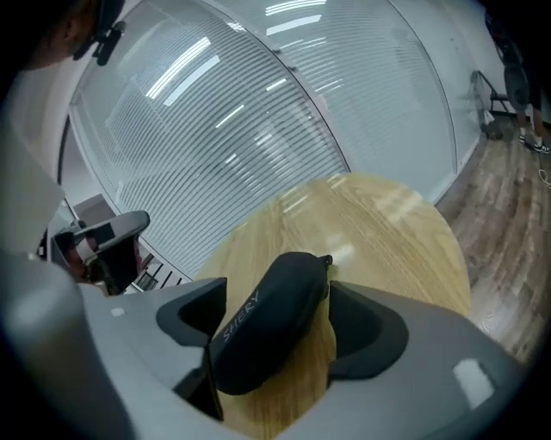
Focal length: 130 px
[request] distance from camera to the spot at pixel [176, 174]? Use millimetres. Just the number.
[reply] 470
[request] Based on this photo, what's the distance between the spot at pixel [227, 209] and the spot at pixel [337, 158]? Use millimetres. Just the number.
[reply] 514
[request] How far is the spot at pixel [301, 113] from where the picture was taken? Use millimetres. Just the number.
[reply] 400
